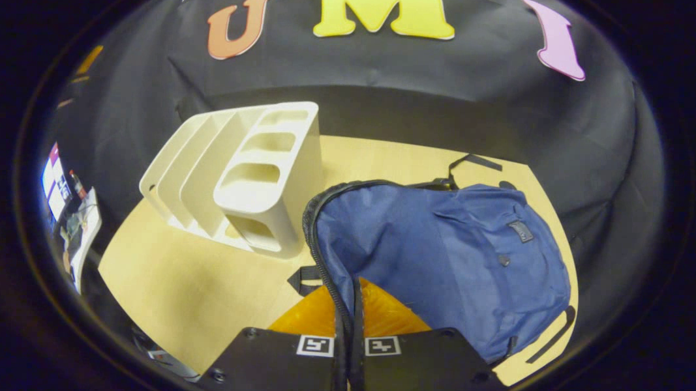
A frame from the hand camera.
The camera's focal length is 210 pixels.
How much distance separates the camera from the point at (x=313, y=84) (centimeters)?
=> 55.9 cm
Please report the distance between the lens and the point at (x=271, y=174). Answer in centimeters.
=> 33.1 cm
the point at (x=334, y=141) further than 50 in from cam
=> No
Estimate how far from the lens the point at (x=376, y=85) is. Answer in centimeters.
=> 50.9 cm
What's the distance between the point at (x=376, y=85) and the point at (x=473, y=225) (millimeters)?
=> 459 mm
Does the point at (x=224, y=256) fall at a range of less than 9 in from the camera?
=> No
